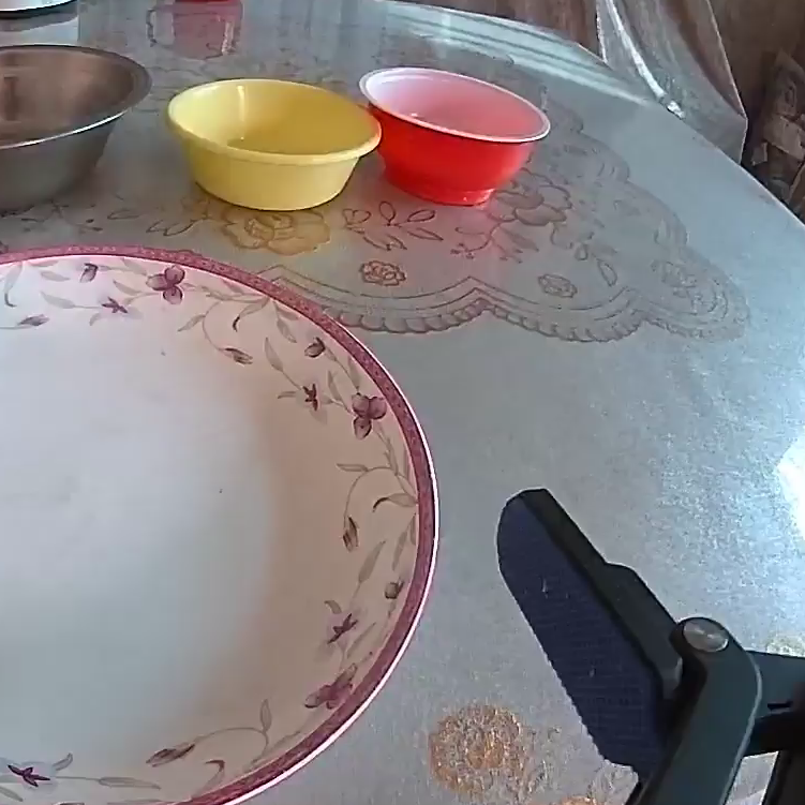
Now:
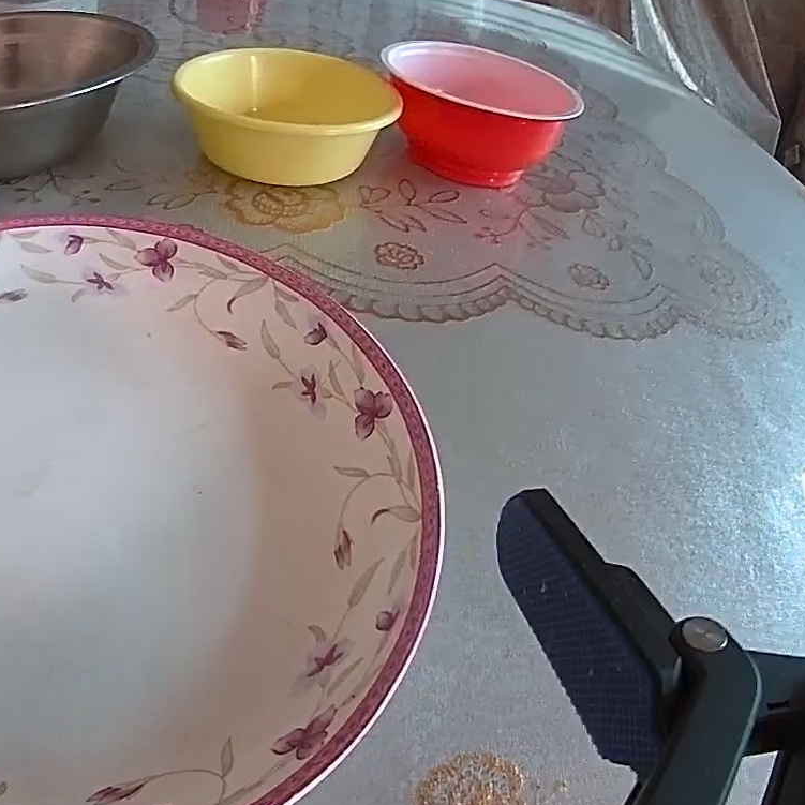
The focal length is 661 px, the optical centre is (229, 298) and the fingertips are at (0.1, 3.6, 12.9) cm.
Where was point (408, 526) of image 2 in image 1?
[406, 511]
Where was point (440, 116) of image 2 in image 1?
[415, 141]
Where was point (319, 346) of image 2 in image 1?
[318, 358]
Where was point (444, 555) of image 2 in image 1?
[439, 535]
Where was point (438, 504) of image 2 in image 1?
[432, 491]
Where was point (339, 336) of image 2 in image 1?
[335, 348]
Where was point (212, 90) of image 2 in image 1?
[203, 122]
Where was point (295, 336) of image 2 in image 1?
[296, 350]
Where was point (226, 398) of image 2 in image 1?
[237, 407]
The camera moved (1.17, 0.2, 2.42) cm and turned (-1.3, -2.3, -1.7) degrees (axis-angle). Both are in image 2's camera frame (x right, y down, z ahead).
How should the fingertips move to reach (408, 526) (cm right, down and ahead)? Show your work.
Match in image 1: (406, 511)
Lens distortion: large, but it mostly cancels out here
Without the rotation = (406, 511) rotated by (1.3, 2.3, 1.7) degrees = (427, 502)
Disparity in y = 502 - 526 = -24 px
Pixels from centre = 502 - 298 = 204 px
Depth = (focal length × move down - pixels from centre × move ahead) / disparity = (661 × 0.2 - 204 × 2.42) / (-24) = (132.2 - 493.68) / (-24) = -361.48 / (-24) = 15.1 cm
Right of the camera ≈ 4.4 cm
Down from the camera ≈ 5.6 cm
From the fingertips = (right, down, depth) - fingertips = (4.4, 5.6, 15.1) - (0.1, 3.6, 12.9) = (4.3, 2.0, 2.2) cm
Between the fingers? no
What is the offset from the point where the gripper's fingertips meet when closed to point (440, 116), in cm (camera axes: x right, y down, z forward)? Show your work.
Match in image 1: (415, 141)
Lens distortion: too large to triangulate
Depth ≈ 30.8 cm
Right of the camera ≈ 10.5 cm
Down from the camera ≈ -9.1 cm
From the fingertips = (right, down, depth) - fingertips = (10.5, -9.1, 30.8) - (0.1, 3.6, 12.9) = (10.4, -12.7, 17.9) cm
Between the fingers? no
